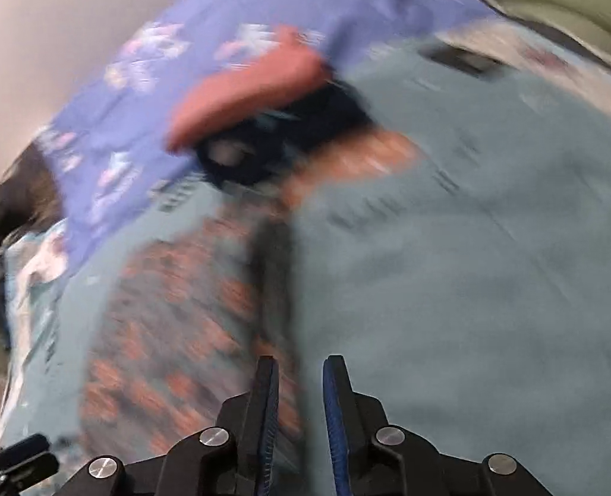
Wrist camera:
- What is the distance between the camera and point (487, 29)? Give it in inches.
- around 23.5 inches
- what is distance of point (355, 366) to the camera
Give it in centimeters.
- around 20.5 centimeters
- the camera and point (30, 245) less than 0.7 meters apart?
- no
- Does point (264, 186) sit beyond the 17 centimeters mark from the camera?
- yes
